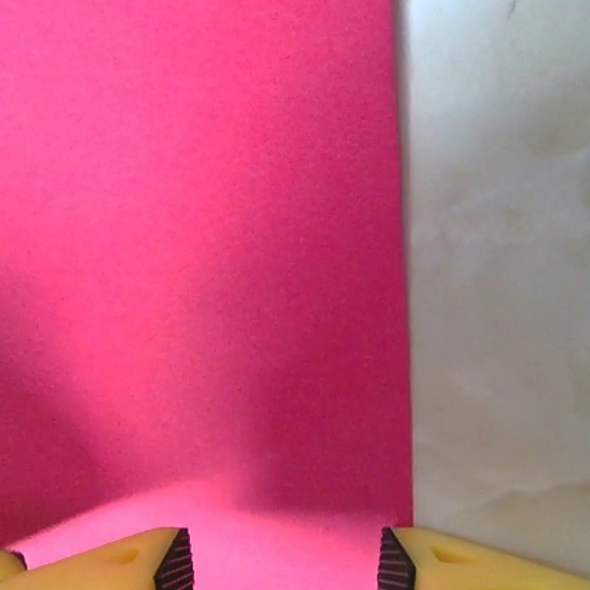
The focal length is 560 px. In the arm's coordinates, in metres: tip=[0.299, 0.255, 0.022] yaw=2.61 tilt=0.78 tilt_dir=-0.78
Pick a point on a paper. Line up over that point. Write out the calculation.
Paper: at (156, 250)
Where the gripper would land: (313, 537)
Offset right in the image ≈ -0.025 m
Offset up in the image ≈ 0.048 m
Image right, in the arm's axes = (cos(yaw), sin(yaw)) = (cos(2.61), sin(2.61)) = (-0.862, 0.507)
Image up, in the arm's axes = (-sin(yaw), cos(yaw)) = (-0.507, -0.862)
Move = offset right × image right + offset up × image up = -0.025 × (-0.862, 0.507) + 0.048 × (-0.507, -0.862) = (-0.003, -0.054) m
New position = tip + move = (0.299, 0.255) + (-0.003, -0.054) = (0.296, 0.201) m
Length of the move = √((-0.003)² + (-0.054)²) = 0.054 m
Lined up already (within 0.02 m)? 0.054 ≥ 0.02, so no
